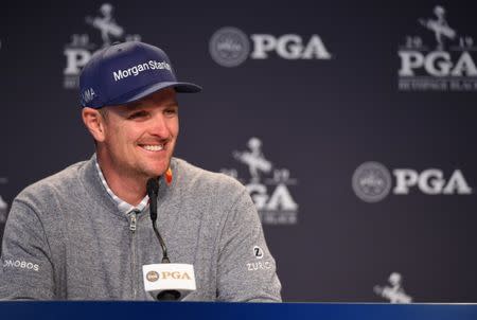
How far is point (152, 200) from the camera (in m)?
4.691
